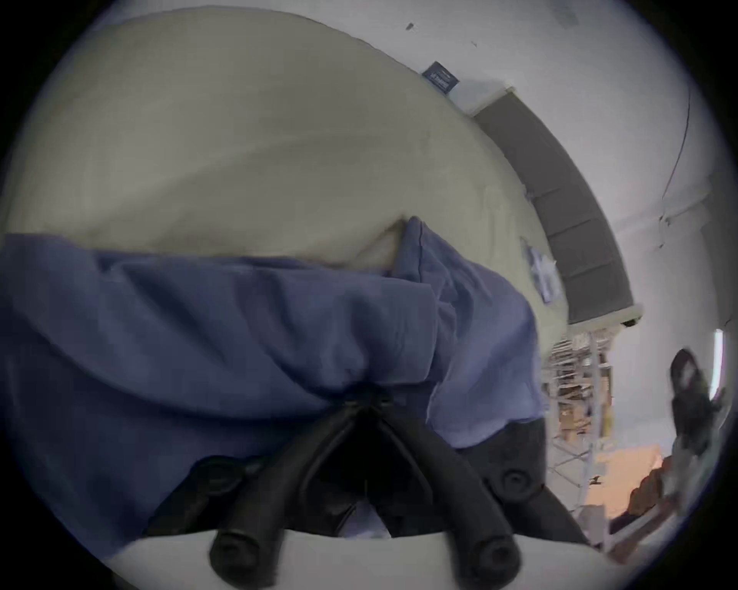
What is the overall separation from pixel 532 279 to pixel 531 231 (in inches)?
8.95

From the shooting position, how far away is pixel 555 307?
19.40 inches

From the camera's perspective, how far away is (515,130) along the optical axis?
0.650m

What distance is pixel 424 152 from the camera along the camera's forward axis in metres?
0.241

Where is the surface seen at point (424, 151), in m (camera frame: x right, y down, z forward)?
(0.072, -0.190, 0.241)

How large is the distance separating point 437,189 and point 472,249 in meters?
0.082

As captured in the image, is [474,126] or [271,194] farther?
[474,126]

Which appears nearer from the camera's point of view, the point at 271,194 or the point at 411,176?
the point at 271,194

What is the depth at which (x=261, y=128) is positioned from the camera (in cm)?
10.8

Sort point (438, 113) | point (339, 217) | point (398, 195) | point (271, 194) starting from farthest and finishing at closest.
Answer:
1. point (438, 113)
2. point (398, 195)
3. point (339, 217)
4. point (271, 194)

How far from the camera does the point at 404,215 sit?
0.574 feet

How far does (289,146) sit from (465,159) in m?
0.374

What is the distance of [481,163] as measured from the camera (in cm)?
42.3

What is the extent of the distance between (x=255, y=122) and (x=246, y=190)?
0.207 feet

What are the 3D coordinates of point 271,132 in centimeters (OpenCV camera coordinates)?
(-6.8, -11.3, 11.3)

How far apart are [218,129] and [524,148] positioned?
1069 mm

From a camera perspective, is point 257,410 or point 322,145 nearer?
point 257,410

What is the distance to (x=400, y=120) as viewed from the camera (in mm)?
237

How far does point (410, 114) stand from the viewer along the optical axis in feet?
0.888

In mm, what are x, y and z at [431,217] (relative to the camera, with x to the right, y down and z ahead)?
(60, -76, 198)

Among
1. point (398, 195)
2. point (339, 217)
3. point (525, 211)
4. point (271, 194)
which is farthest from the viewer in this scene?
point (525, 211)

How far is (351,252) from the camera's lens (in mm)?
138

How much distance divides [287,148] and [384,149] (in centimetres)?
10.6
